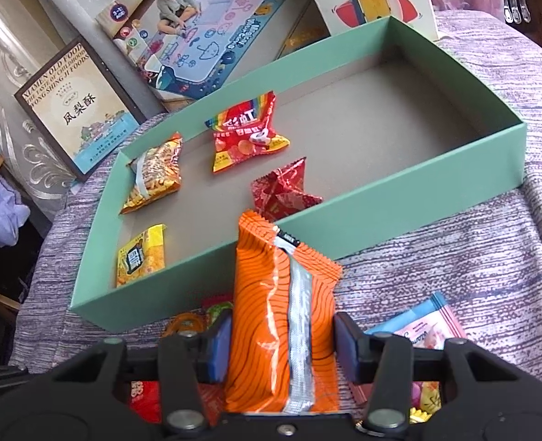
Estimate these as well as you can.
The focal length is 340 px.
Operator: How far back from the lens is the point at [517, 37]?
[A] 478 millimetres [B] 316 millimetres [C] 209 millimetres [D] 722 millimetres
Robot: B
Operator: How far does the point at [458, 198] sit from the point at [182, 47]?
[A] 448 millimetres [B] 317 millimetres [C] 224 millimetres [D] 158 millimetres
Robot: A
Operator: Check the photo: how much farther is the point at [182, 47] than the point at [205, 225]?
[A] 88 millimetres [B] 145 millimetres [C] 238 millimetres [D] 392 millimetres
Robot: B
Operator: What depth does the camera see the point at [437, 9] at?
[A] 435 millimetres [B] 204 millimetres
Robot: A
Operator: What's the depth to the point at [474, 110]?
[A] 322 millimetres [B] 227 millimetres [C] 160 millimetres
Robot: B
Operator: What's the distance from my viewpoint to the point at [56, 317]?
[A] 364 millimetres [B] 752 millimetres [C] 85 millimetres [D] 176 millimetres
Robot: A
